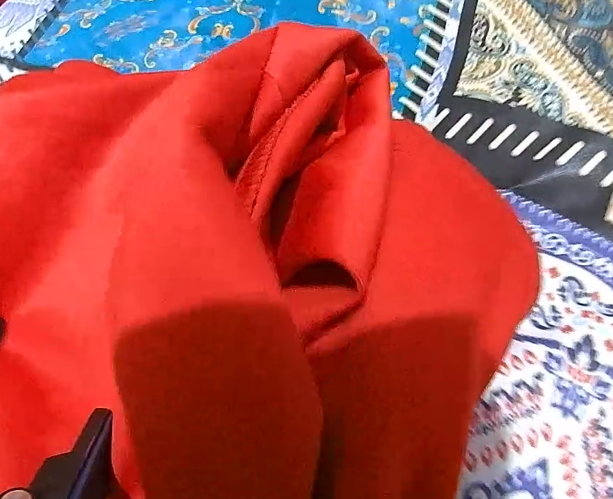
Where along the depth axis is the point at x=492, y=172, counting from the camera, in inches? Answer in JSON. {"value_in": 6.1}
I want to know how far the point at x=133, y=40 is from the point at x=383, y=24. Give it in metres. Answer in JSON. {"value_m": 0.155}
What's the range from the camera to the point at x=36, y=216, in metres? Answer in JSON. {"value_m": 0.140}
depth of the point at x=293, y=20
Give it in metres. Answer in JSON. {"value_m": 0.219}
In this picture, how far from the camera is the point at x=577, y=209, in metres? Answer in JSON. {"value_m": 0.133}
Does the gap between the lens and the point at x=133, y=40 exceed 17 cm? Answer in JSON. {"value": true}
